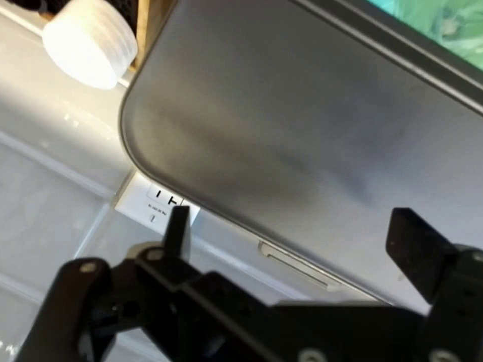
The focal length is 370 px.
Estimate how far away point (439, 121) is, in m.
0.181
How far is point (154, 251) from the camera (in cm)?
11.6
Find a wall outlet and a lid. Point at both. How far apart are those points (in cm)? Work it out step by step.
Wall outlet: at (147, 201), depth: about 34.3 cm
Lid: at (308, 118), depth: about 18.0 cm
Offset across the image: about 12.0 cm
Depth offset = 34.3 - 18.0 = 16.3 cm
Distance = sqrt(offset across the image^2 + depth offset^2) = sqrt(12.0^2 + 16.3^2) = 20.2 cm
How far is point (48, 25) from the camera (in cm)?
27.7
